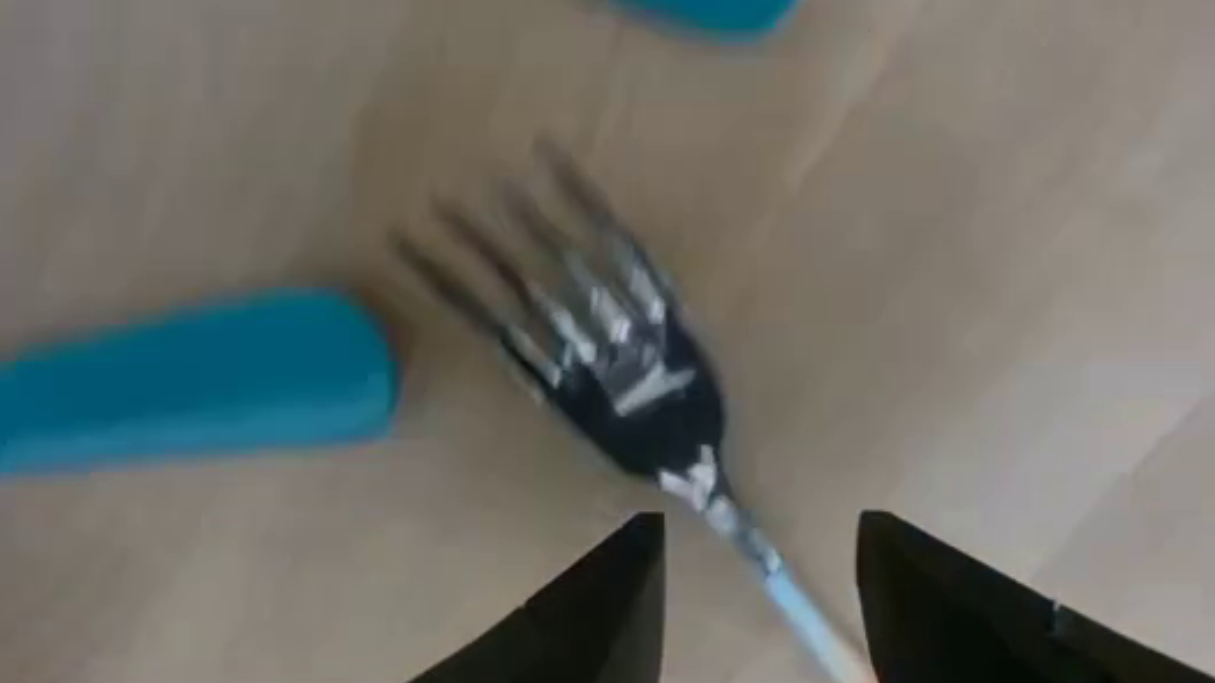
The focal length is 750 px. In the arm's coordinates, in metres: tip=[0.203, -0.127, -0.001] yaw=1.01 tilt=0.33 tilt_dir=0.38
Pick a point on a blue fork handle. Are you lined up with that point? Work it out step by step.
Blue fork handle: at (163, 385)
Spot straight below the gripper: (741, 503)
Offset right in the picture ≈ -0.068 m
Offset up in the picture ≈ 0.033 m
Picture right, in the arm's axes = (cos(yaw), sin(yaw)) = (cos(1.01), sin(1.01)) = (0.532, 0.847)
Picture up, in the arm's axes = (-sin(yaw), cos(yaw)) = (-0.847, 0.532)
Move = offset right · picture right + offset up · picture up = -0.068 · (0.532, 0.847) + 0.033 · (-0.847, 0.532) = (-0.064, -0.040) m
Target = tip + move = (0.203, -0.127) + (-0.064, -0.040) = (0.139, -0.167) m
Distance to move = √((-0.064)² + (-0.040)²) = 0.075 m
Lined up (within 0.02 m)? 0.075 ≥ 0.02, so no
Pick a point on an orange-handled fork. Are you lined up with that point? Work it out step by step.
Orange-handled fork: at (626, 385)
Spot straight below the gripper: (741, 503)
Offset right in the picture ≈ -0.017 m
Offset up in the picture ≈ 0.023 m
Picture right, in the arm's axes = (cos(yaw), sin(yaw)) = (cos(1.01), sin(1.01)) = (0.532, 0.847)
Picture up, in the arm's axes = (-sin(yaw), cos(yaw)) = (-0.847, 0.532)
Move = offset right · picture right + offset up · picture up = -0.017 · (0.532, 0.847) + 0.023 · (-0.847, 0.532) = (-0.029, -0.002) m
Target = tip + move = (0.203, -0.127) + (-0.029, -0.002) = (0.174, -0.129) m
Distance to move = √((-0.029)² + (-0.002)²) = 0.029 m
Lined up (within 0.02 m)? 0.029 ≥ 0.02, so no
